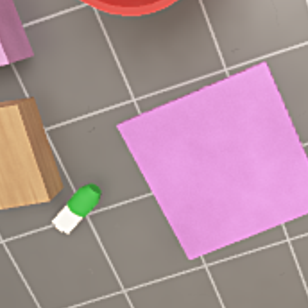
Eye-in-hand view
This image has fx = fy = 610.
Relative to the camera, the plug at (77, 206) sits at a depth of 38.7 centimeters.
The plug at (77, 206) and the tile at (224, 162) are 9.1 centimeters apart.
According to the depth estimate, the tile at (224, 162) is 36.8 centimeters from the camera.
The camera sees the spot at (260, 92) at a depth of 35.2 centimeters.
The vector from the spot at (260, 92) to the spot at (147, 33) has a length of 7.1 centimeters.
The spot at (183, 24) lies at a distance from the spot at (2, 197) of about 14.3 centimeters.
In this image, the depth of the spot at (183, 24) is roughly 35.9 centimeters.
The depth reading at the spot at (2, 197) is 38.4 centimeters.
